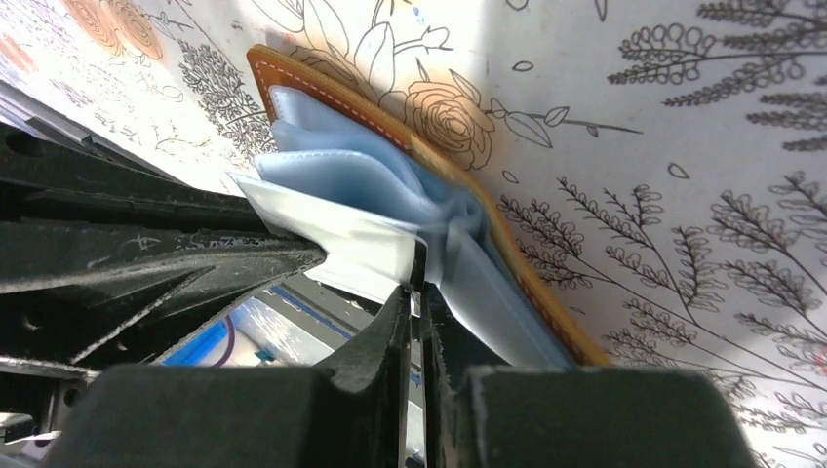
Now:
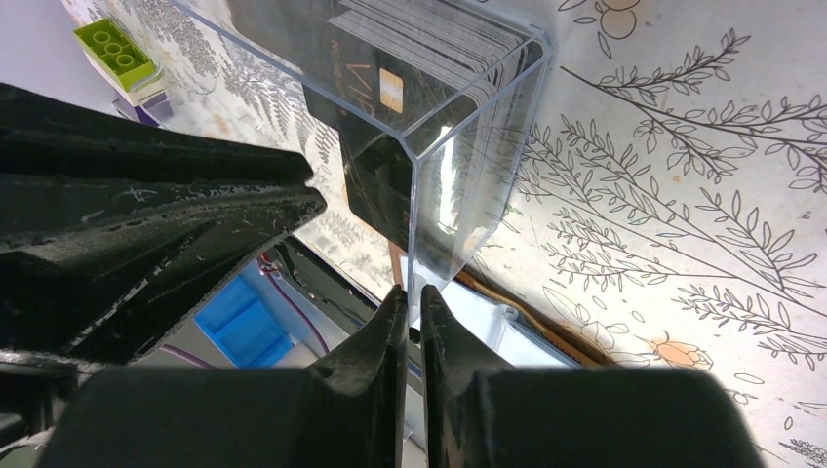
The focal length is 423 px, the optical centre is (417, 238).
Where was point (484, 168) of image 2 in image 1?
out of view
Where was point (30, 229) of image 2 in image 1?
moved
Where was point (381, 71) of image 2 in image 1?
out of view
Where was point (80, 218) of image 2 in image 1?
moved
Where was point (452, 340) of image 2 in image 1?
on the gripper
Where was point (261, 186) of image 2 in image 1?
moved
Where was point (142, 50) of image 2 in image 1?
out of view
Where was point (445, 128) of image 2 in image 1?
out of view
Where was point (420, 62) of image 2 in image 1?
out of view
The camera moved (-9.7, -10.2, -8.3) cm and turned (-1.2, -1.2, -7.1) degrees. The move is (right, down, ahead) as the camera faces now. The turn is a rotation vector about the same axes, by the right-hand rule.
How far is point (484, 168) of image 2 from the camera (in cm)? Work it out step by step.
In image 1: out of view, so can't triangulate
Estimated depth ≈ 13.3 cm
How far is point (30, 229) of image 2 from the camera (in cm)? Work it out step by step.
In image 1: it moved, so can't triangulate
Estimated depth ≈ 8.4 cm
